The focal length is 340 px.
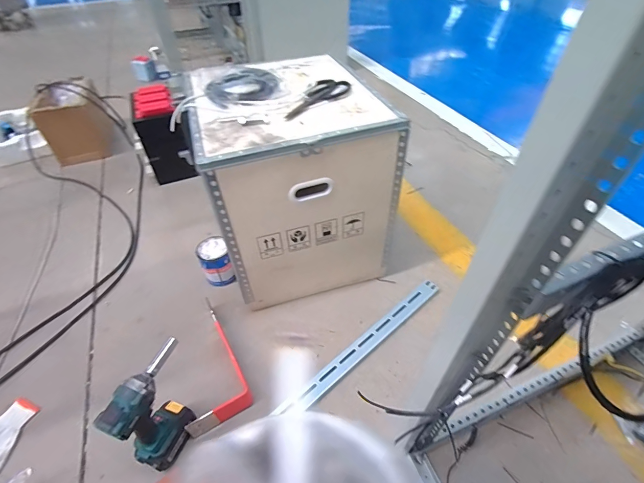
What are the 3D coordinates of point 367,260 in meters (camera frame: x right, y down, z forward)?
(0.135, 0.056, 1.024)

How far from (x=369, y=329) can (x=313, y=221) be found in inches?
14.21

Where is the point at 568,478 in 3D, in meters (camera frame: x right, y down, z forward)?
(0.531, 0.509, 0.737)

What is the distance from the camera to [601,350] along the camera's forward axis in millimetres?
857

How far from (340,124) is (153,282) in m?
0.787

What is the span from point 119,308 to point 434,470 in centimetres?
96.4

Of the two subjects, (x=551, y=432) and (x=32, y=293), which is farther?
(x=32, y=293)

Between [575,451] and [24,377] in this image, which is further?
[24,377]

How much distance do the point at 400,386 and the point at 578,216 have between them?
28.61 inches

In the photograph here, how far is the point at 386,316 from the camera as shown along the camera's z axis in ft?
3.267

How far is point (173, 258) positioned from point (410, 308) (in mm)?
793

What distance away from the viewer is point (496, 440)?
0.782 metres

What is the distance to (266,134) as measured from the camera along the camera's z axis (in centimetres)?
72.1

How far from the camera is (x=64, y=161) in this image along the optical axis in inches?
61.66

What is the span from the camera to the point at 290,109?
800 mm

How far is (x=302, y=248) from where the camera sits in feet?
2.941

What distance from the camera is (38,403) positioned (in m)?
0.863

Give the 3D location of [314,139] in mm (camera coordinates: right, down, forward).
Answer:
(-15, -208, 703)

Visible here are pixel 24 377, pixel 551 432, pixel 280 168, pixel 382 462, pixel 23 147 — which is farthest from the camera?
pixel 23 147

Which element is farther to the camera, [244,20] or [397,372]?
[244,20]

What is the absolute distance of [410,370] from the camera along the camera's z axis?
36.43 inches

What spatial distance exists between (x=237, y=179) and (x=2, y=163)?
153.0 centimetres

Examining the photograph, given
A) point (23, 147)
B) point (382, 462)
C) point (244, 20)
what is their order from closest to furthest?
point (382, 462) < point (23, 147) < point (244, 20)
